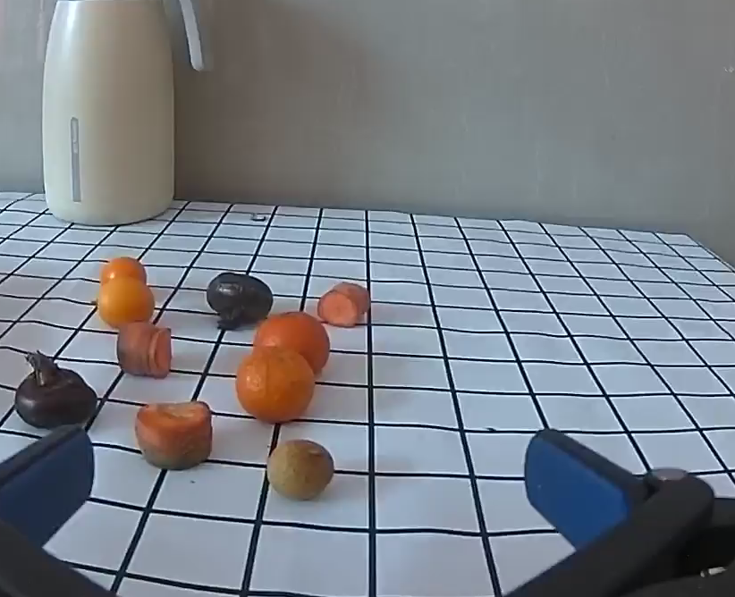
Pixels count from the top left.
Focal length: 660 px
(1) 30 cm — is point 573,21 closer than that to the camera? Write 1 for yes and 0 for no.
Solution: 0
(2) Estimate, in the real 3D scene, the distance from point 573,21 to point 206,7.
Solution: 39.2 cm.
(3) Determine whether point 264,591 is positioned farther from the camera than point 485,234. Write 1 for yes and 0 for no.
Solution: 0
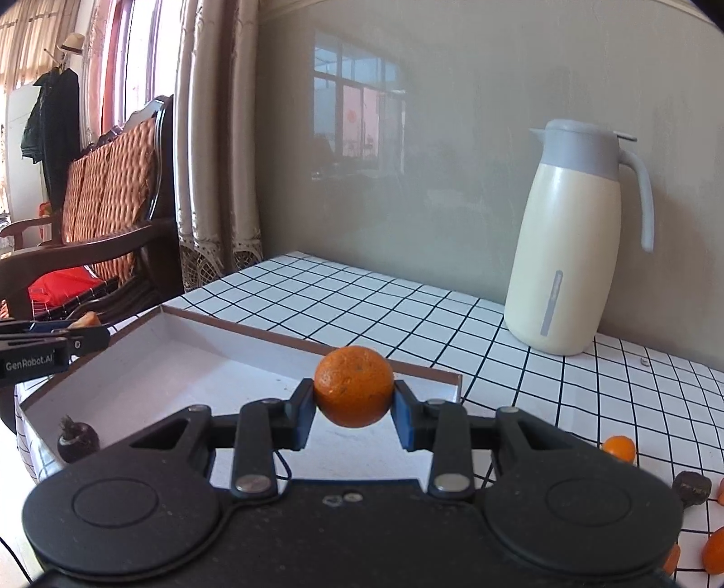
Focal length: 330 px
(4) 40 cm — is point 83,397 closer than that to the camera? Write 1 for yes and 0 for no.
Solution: 1
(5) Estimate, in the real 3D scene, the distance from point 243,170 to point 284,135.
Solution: 11.1 cm.
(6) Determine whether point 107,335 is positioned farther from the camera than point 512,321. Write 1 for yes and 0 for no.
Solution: 0
